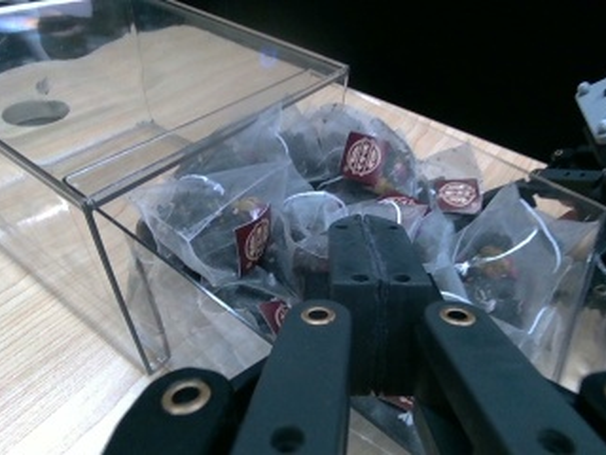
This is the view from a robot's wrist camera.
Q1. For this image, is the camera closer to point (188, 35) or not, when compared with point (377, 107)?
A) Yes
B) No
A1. A

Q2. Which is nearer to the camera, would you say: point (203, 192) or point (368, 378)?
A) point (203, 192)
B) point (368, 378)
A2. B

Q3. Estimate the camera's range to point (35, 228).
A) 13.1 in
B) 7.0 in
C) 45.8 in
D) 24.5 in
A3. B

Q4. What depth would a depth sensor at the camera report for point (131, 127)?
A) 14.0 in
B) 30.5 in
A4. A

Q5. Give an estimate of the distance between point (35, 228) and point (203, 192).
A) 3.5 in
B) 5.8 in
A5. A

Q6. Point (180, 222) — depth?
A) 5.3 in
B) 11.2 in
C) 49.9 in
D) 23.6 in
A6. A

